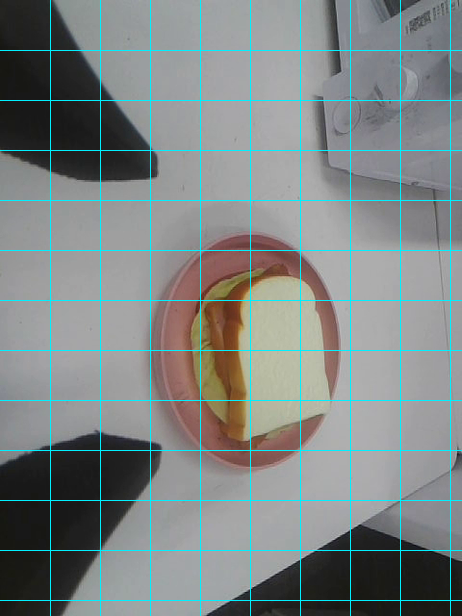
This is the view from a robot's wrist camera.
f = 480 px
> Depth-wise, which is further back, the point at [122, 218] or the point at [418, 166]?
point at [418, 166]
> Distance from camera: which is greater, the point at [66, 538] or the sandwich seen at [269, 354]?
sandwich seen at [269, 354]
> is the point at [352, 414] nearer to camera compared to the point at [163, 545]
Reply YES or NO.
NO.
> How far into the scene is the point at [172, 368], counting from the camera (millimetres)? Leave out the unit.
391
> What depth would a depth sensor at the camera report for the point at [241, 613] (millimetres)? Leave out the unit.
1356
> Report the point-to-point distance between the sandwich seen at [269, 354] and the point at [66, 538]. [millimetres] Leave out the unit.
328
